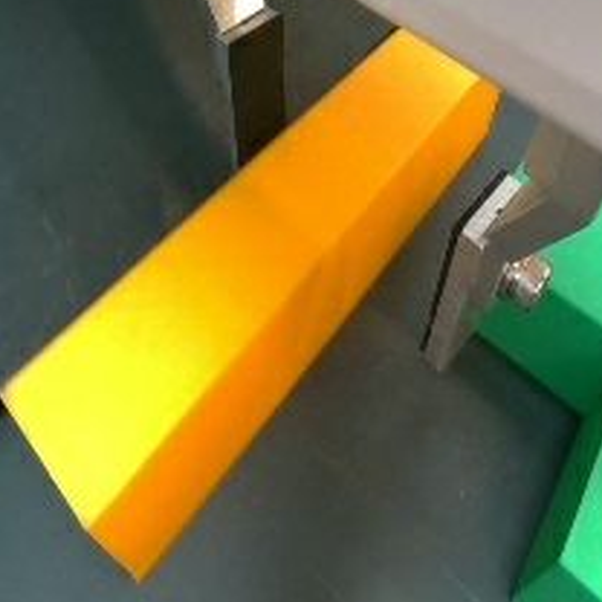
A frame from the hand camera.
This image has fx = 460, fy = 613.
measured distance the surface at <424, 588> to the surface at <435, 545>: 10 mm
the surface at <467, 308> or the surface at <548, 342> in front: the surface at <467, 308>
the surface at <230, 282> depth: 123 mm
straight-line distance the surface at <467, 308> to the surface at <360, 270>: 44 mm
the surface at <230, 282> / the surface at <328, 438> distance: 49 mm
